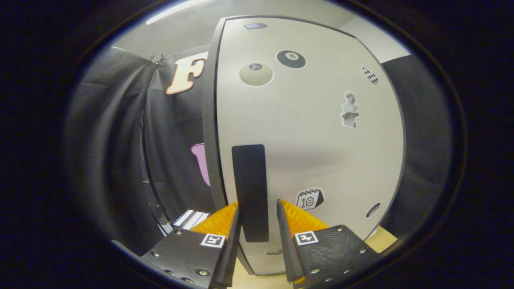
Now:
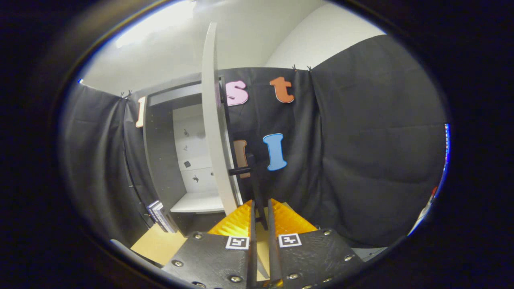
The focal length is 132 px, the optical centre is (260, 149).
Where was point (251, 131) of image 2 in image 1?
hidden
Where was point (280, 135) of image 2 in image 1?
hidden
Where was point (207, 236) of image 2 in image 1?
on the gripper
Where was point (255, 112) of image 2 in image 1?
hidden
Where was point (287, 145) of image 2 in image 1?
hidden
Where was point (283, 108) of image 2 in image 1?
hidden
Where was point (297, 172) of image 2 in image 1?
hidden
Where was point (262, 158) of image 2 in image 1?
hidden
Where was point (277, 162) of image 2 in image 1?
hidden
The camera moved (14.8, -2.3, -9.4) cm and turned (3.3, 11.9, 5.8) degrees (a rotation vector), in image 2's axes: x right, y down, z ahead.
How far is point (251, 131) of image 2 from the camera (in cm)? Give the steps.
Same point in image 1: hidden, so can't triangulate
Depth by eye ≈ 36.6 cm
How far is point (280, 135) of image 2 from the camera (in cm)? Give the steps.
Same point in image 1: hidden, so can't triangulate
Depth by eye ≈ 38.2 cm
